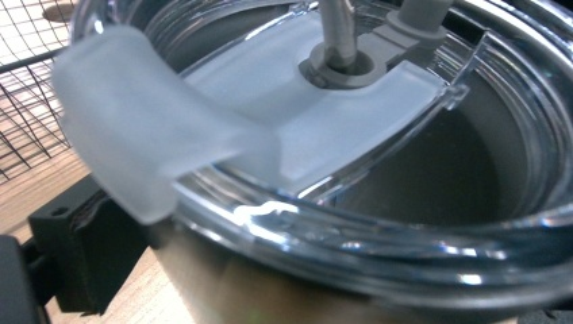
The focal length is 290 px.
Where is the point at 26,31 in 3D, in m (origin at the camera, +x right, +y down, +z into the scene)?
(-0.282, -0.142, 0.316)

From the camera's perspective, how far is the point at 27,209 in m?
0.188

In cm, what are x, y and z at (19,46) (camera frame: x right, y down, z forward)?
(-27.3, -11.8, 29.8)

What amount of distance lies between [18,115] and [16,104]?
14 millimetres

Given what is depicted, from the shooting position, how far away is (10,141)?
0.219 meters

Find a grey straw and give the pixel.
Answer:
(338, 26)

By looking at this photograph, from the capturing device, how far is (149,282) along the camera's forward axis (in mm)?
170

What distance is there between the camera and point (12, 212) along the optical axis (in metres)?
0.186

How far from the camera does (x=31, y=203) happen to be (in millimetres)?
191

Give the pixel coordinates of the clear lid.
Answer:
[377, 176]

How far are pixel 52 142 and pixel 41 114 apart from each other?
0.121 feet

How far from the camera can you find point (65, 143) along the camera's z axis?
0.224 m

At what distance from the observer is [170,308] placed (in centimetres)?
16.3

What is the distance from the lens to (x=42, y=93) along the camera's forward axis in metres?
0.253
